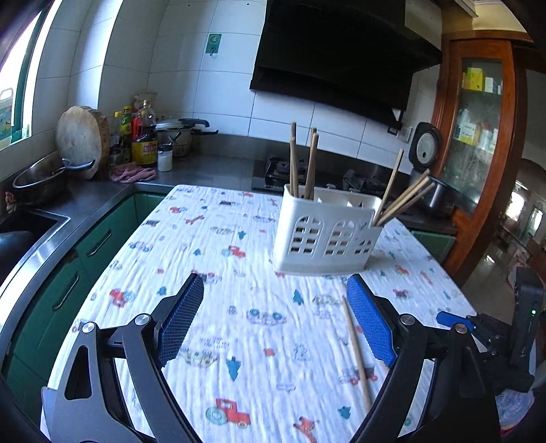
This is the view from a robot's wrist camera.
Measure how far the spot at (x=258, y=208) and the spot at (x=264, y=333) are from each other. Use centimetres. Answer: about 37.5 centimeters
Is it the case that the spot at (x=378, y=186) lies farther from the camera than the spot at (x=262, y=332)? (Y/N) Answer: Y
How far is the spot at (x=396, y=183) from me, looking through this camera, in centimetres? Answer: about 123.9 centimeters
Distance of the spot at (x=137, y=87) from camera < 200 centimeters? (Y/N) Answer: Y
Compared with the spot at (x=258, y=208), is the spot at (x=264, y=333) closer to the camera? (Y/N) Answer: Y
I'd like to know the distance between the spot at (x=137, y=87) and the spot at (x=396, y=183). Use centimetres. Answer: about 169.5 centimeters
What distance is the spot at (x=166, y=188) from the camera at, in centimetres? Answer: about 65.0 centimeters
